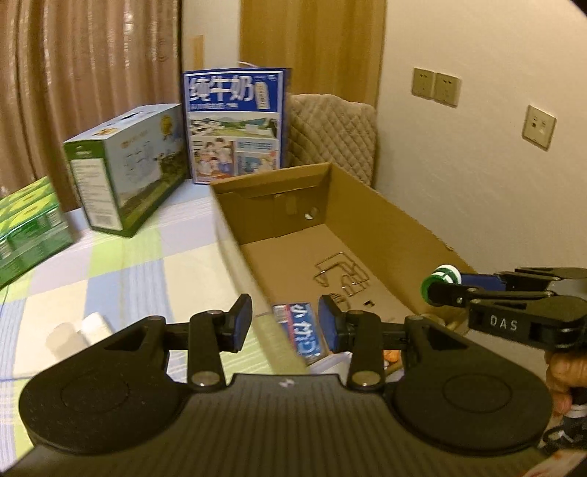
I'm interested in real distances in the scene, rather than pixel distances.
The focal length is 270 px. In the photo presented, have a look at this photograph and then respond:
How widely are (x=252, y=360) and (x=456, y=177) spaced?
0.732 meters

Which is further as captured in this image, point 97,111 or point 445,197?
point 97,111

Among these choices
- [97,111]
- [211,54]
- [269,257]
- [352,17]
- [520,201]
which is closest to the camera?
[269,257]

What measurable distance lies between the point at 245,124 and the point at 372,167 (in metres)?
0.502

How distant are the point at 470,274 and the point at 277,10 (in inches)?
27.62

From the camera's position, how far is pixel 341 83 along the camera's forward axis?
735mm

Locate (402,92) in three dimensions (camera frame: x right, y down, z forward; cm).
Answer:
(37.4, -45.7, 74.8)

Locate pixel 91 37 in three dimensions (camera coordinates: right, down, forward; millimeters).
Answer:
(-918, -920, 781)

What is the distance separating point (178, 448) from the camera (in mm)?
37

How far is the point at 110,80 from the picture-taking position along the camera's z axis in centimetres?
97.7

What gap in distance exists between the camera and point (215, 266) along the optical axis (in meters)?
0.428

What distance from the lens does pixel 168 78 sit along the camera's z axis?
114.0cm

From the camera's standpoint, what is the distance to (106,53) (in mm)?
884

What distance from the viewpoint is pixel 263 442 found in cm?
4.1

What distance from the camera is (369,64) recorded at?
74.5 cm

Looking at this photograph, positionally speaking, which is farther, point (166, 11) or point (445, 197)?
point (166, 11)

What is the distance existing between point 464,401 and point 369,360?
30 mm

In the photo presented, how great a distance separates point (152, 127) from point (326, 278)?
0.445 metres

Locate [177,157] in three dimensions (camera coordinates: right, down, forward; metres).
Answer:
(-0.263, -0.183, 0.610)

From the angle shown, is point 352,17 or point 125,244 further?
point 352,17

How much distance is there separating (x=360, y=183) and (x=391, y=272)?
13.9cm

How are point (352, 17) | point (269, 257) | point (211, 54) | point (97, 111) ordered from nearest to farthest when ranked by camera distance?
point (269, 257)
point (352, 17)
point (211, 54)
point (97, 111)

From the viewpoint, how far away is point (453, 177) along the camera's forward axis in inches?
27.22
